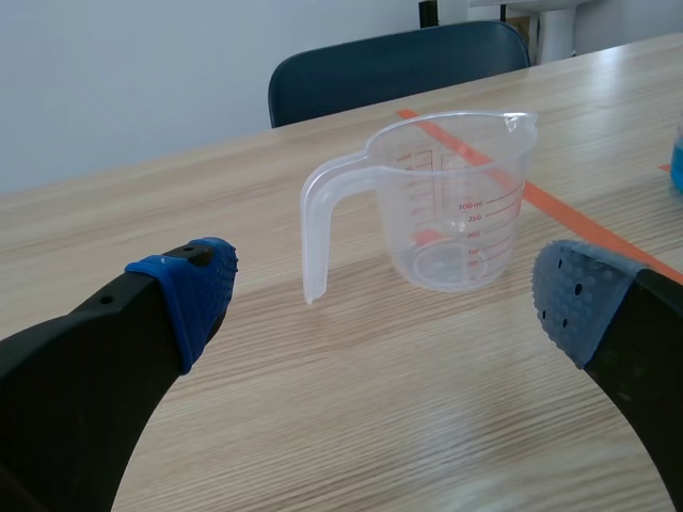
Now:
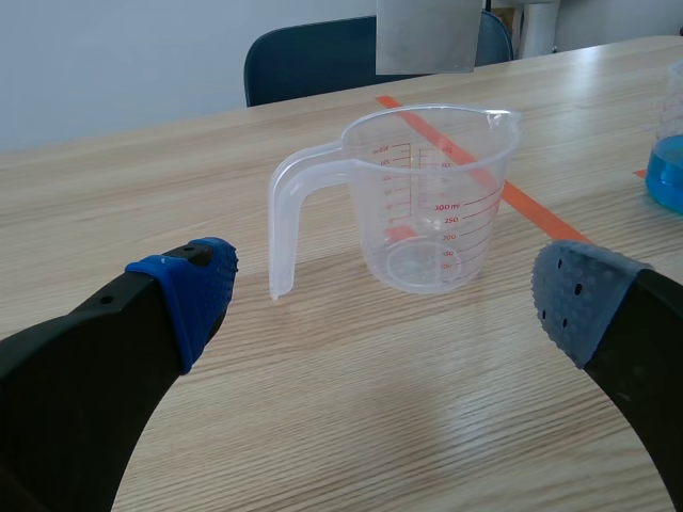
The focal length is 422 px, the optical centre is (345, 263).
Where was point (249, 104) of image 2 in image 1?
[274, 125]
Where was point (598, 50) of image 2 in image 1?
[616, 51]
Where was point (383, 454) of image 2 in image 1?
[420, 442]
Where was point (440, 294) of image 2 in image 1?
[468, 292]
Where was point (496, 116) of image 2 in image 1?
[513, 118]
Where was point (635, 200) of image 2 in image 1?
[661, 193]
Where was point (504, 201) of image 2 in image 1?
[526, 201]
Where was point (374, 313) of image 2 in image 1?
[404, 312]
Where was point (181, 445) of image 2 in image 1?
[230, 438]
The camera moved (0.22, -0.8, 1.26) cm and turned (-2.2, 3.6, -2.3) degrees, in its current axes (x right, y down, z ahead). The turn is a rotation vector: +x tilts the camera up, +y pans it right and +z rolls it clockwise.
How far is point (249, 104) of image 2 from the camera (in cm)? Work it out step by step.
Match in image 1: (274, 125)
Lens distortion: small
Corrected for the turn = (274, 125) rotated by (2.2, -3.6, 2.3) degrees = (251, 102)
Parallax in x = 251 - 249 = 2 px, too small to triangulate
Depth ≈ 66.8 cm
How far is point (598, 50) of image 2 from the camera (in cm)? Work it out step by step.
Match in image 1: (616, 51)
Lens distortion: small
Corrected for the turn = (616, 51) rotated by (2.2, -3.6, 2.3) degrees = (593, 49)
Parallax in x = 593 - 598 = -5 px, too small to triangulate
Depth ≈ 66.6 cm
